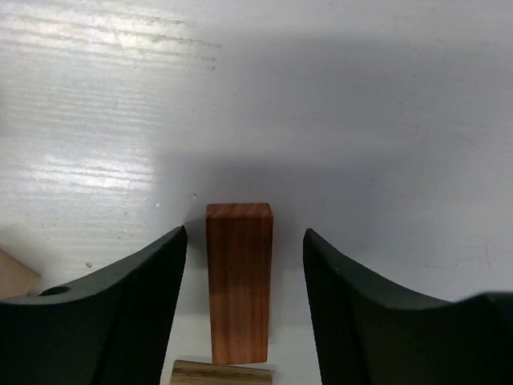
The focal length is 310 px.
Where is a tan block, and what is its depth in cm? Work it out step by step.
Position in the image: (220, 373)
Edges: (171, 372), (272, 372)
Apparent span = 272 - 171 = 101 px
True span ≈ 5.9 cm
Distance from the camera = focal length × true span / apparent span = 310 × 5.9 / 101 = 18.1 cm
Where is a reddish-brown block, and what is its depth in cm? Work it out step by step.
Position in the image: (239, 280)
Edges: (208, 284), (270, 284)
Apparent span = 270 - 208 = 62 px
True span ≈ 2.9 cm
Distance from the camera = focal length × true span / apparent span = 310 × 2.9 / 62 = 14.5 cm
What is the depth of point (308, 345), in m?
0.18
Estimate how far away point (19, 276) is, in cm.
14.5
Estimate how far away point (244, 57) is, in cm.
12.4
